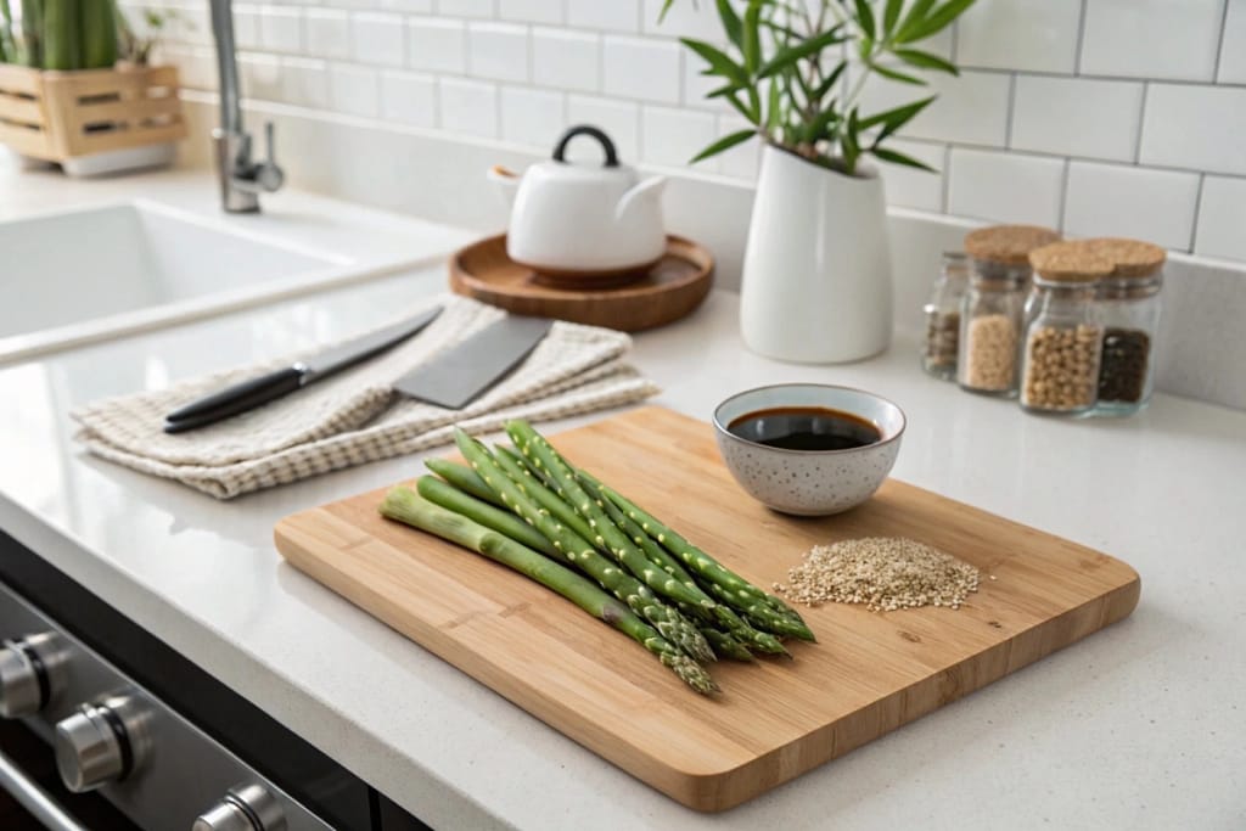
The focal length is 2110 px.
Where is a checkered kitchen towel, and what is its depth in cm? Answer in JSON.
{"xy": [357, 406], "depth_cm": 136.5}
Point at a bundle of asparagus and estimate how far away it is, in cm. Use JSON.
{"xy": [598, 552], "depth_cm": 115.0}
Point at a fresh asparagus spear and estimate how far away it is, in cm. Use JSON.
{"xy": [545, 576], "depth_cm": 114.6}
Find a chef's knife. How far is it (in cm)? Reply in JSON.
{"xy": [292, 376], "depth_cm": 141.3}
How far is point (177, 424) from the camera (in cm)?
135.4
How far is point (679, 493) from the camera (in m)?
1.256
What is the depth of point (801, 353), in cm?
150.3
